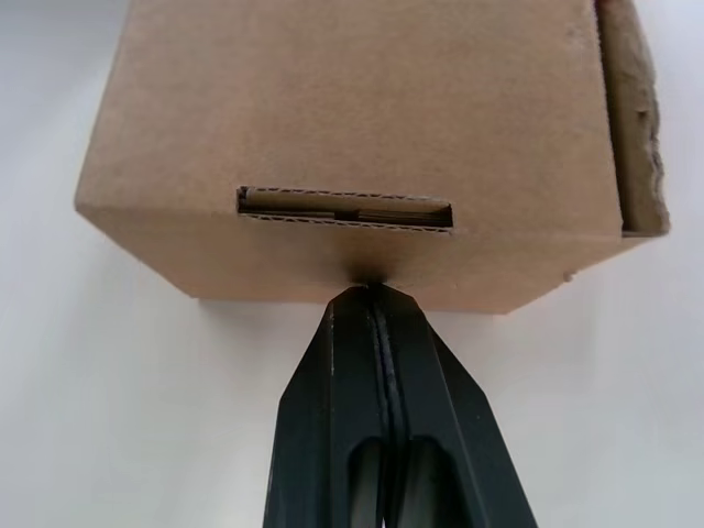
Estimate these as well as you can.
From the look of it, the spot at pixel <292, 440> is 5.6 centimetres from the camera.
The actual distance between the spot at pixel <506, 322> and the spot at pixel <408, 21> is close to 7.8 centimetres.
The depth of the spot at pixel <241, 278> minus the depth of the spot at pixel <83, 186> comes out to 3.0 centimetres.
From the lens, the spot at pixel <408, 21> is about 7.9 centimetres away.
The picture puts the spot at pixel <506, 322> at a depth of 11.7 centimetres.
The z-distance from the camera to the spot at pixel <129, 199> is 6.7 centimetres.
